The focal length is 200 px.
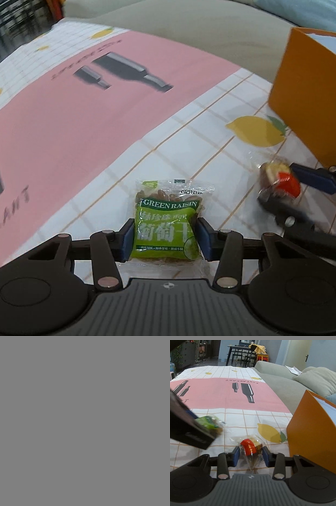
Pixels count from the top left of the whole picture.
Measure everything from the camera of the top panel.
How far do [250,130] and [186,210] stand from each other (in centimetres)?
13.9

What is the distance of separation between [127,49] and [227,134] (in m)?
0.274

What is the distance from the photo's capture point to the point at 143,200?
0.144 metres

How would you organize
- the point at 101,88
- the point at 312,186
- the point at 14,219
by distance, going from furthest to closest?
the point at 101,88
the point at 14,219
the point at 312,186

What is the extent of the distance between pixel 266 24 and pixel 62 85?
1.764ft

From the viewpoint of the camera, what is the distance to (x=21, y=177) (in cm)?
20.3

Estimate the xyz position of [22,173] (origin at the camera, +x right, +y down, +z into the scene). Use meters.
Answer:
(-0.183, 0.005, 0.207)

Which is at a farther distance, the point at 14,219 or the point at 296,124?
the point at 296,124

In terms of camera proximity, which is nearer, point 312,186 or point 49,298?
point 49,298

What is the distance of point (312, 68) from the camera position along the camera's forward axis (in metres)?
0.149

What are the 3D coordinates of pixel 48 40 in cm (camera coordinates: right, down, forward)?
(-37.2, -40.2, 45.8)

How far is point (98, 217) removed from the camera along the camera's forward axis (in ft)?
0.578

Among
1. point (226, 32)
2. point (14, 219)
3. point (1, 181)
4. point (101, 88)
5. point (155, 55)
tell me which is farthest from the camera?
point (226, 32)

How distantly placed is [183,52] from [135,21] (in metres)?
0.263

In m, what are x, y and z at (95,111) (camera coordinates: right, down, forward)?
(-0.097, -0.075, 0.250)

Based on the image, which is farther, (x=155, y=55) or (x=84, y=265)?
(x=155, y=55)

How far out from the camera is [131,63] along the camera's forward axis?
1.010 ft

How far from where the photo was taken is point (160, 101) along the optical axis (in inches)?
9.89

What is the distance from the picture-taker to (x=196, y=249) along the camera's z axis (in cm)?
13.3

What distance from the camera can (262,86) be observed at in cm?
26.5

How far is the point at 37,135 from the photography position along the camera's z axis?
237 millimetres

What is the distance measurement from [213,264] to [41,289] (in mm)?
136

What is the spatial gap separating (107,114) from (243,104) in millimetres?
177
